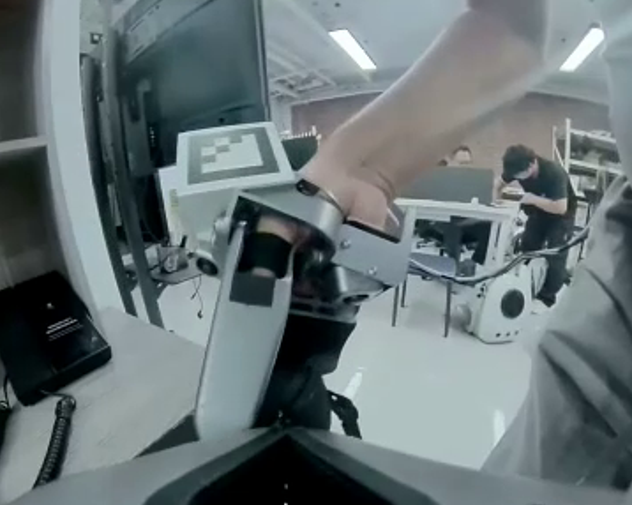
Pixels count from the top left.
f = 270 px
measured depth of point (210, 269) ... 0.2 m
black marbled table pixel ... not in frame
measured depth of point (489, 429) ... 0.9 m
